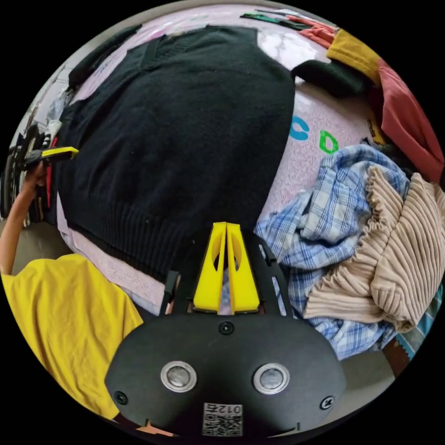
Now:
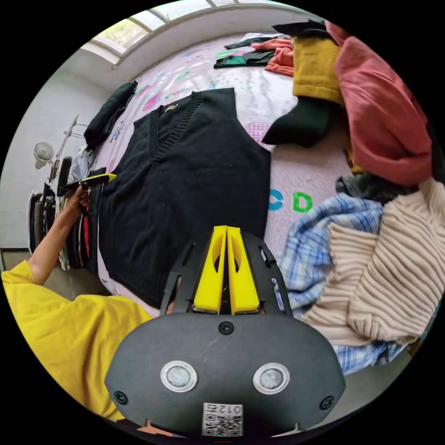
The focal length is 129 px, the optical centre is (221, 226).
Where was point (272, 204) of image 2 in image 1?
[295, 132]
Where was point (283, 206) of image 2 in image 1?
[309, 139]
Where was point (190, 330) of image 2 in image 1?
on the gripper
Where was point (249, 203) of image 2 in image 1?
[269, 120]
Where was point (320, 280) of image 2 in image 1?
[354, 232]
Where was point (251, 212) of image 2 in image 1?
[271, 131]
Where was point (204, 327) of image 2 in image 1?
on the gripper
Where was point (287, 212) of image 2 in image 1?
[312, 146]
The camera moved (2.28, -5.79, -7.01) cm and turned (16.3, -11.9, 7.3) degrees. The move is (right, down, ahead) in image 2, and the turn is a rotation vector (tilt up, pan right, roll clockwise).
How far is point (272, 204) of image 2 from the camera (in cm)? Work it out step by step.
Same point in image 1: (295, 132)
Lens distortion: too large to triangulate
Depth ≈ 19.9 cm
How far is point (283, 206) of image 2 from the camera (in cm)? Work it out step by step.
Same point in image 1: (309, 139)
Lens distortion: too large to triangulate
Depth ≈ 19.3 cm
